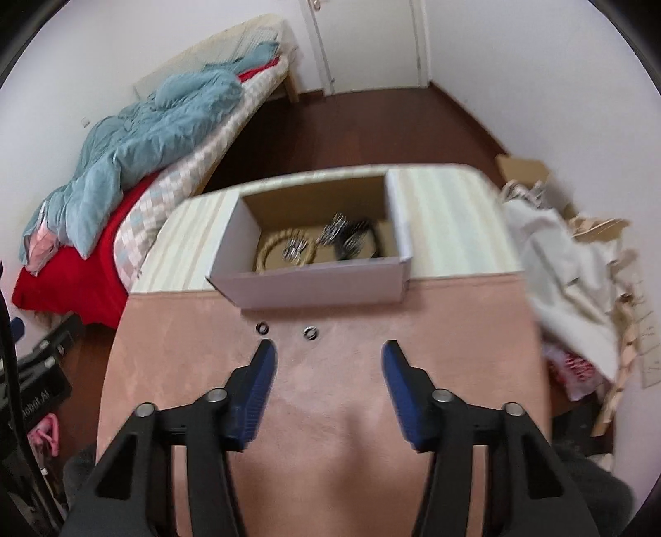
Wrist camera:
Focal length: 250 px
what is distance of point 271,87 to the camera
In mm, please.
It's roughly 1134 mm from the lens.

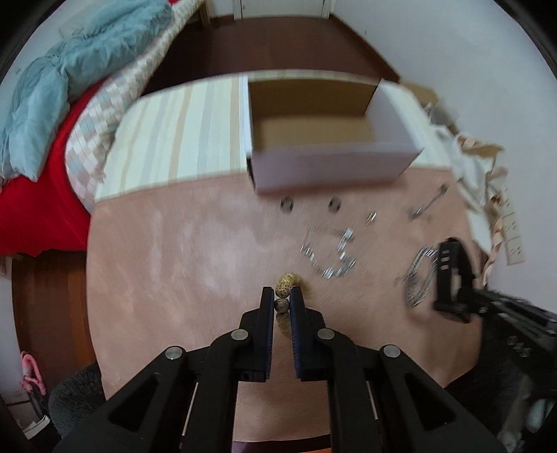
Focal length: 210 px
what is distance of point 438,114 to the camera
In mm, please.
It's roughly 640 mm from the lens.

